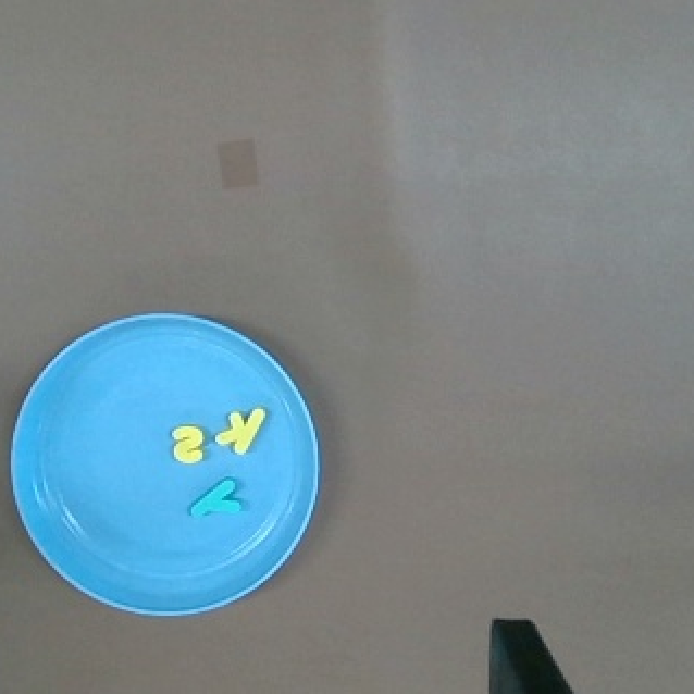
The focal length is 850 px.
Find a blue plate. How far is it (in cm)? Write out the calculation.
Pixel: (144, 505)
Opposite edges: (57, 357), (273, 573)
Span in pixels = √((273 - 57)² + (573 - 357)²) = 305 px
Real span ≈ 19.7 cm
Depth = focal length × real span / span in pixels = 850 × 19.7 / 305 = 54.9 cm
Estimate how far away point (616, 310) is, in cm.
56.2
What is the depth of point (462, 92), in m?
0.55
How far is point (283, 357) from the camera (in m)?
0.56
